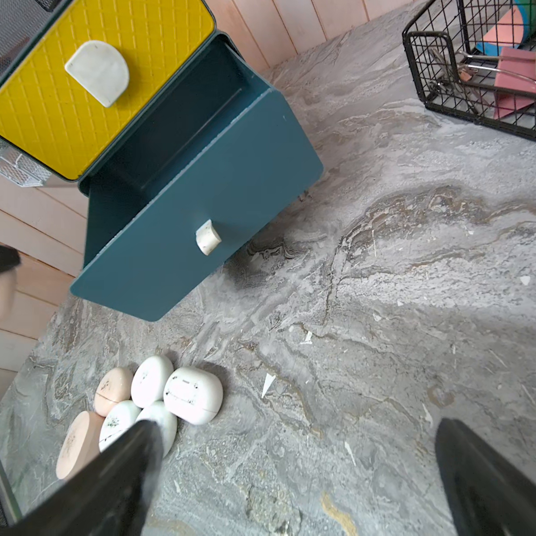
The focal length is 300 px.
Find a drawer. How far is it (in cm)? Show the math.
Location: (218, 159)
Edges: (76, 295), (280, 93)
Span in the image = sqrt((280 - 76)^2 + (295 - 93)^2) = 287 px
Actual span ≈ 18.4 cm
Depth = focal length * actual span / span in the image = 300 * 18.4 / 287 = 19.2 cm
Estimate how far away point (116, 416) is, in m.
0.310
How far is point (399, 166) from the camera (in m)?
0.284
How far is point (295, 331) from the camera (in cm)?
26.5
